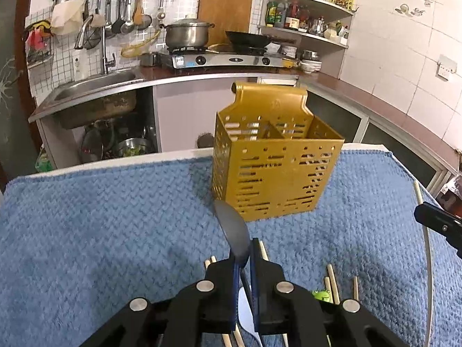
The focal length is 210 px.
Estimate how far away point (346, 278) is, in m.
0.244
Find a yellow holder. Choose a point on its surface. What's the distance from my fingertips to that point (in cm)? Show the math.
Where the fingertips would meet: pixel (243, 249), depth ≈ 13.1 cm
Yellow holder: pixel (272, 165), depth ≈ 23.9 cm
Forward = object depth − fingertip depth = 23.9 − 13.1 = 10.8 cm
Right of the fingertips ≈ 3.2 cm
Down from the fingertips ≈ -6.5 cm
Total distance = √(forward² + right² + down²) = √(10.8² + 3.2² + (-6.5)²) = 13.0 cm
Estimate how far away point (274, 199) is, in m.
0.281
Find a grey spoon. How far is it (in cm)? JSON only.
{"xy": [234, 230], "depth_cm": 11.8}
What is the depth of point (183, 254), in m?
0.245
